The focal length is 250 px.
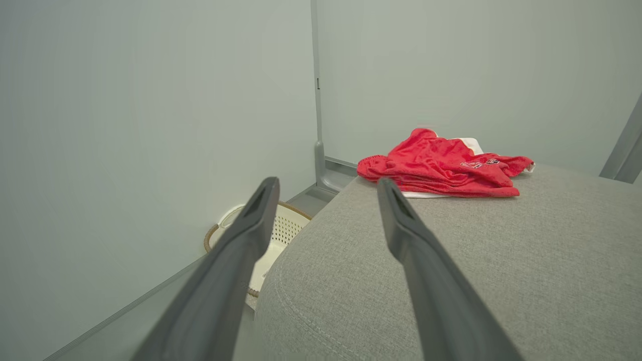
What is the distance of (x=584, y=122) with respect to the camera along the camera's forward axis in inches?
23.83

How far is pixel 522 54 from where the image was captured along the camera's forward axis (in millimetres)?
624

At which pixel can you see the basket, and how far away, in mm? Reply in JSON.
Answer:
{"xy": [286, 225], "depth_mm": 717}

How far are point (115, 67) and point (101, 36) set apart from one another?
49 mm

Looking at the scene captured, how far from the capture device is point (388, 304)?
0.243 m

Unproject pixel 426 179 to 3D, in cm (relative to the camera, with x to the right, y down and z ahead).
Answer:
(16.0, 1.0, 37.1)

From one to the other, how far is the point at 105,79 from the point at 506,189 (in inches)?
25.93

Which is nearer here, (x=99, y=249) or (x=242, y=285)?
(x=242, y=285)

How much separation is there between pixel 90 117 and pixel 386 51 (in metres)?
0.804

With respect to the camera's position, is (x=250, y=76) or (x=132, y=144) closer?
(x=132, y=144)

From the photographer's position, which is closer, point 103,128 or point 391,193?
point 391,193

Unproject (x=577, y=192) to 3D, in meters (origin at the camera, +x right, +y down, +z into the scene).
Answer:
(0.392, 0.030, 0.357)

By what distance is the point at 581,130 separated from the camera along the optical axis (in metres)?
0.616

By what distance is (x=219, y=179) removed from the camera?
620 millimetres

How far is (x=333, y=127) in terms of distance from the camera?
1071 millimetres

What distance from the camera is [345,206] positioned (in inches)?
15.15

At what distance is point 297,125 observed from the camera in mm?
784

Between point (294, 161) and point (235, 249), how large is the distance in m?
0.757
